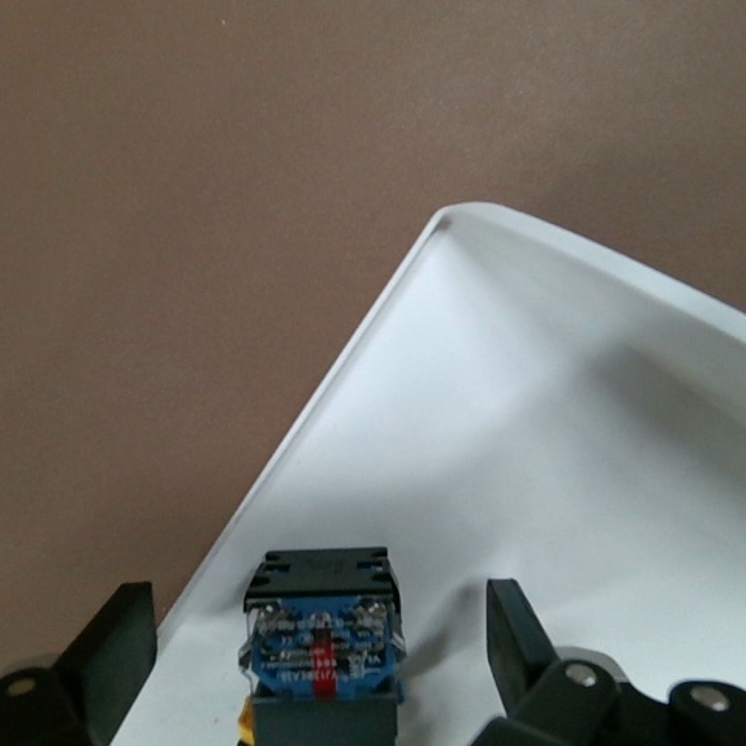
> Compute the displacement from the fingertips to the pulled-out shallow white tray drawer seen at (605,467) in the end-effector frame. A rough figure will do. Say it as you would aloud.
Eight centimetres to the right, four centimetres up and zero centimetres back.
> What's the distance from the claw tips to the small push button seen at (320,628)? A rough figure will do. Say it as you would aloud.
Three centimetres.
